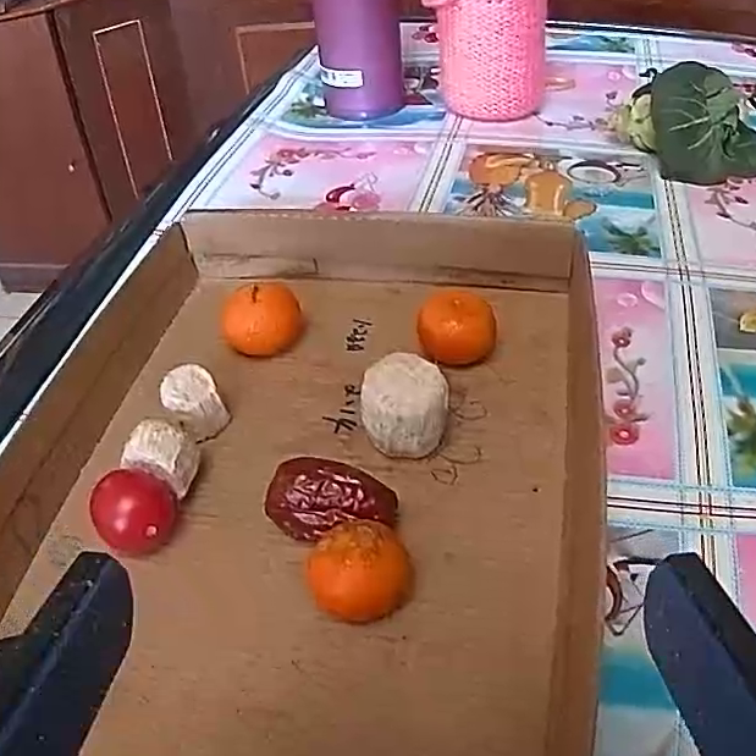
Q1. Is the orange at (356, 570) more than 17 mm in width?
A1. Yes.

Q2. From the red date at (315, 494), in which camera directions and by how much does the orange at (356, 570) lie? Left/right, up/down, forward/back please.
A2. Right by 14 mm, then down by 19 mm, then back by 26 mm.

